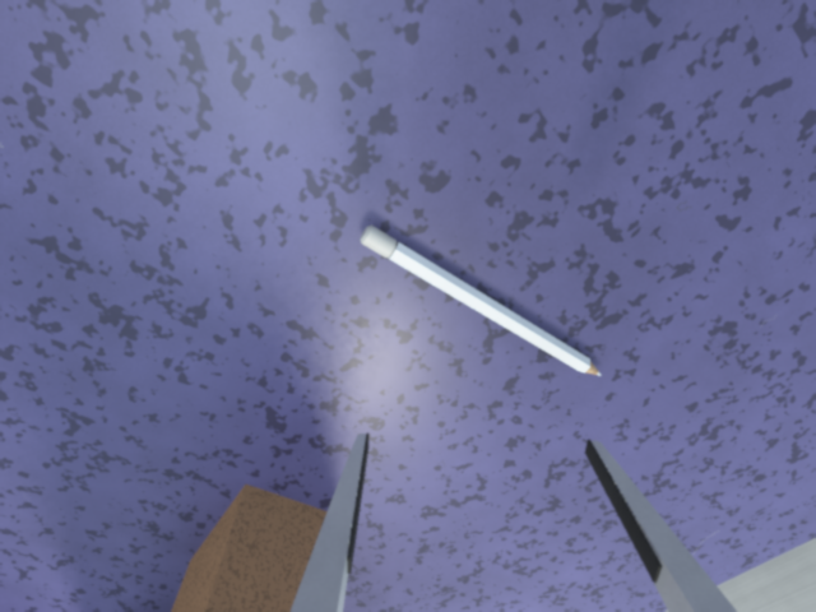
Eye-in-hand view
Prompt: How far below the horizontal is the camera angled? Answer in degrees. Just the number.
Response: 59

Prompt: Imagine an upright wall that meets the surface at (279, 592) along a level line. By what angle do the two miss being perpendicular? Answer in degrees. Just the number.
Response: 90

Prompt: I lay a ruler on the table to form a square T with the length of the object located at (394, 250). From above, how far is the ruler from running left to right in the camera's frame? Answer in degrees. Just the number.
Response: 51

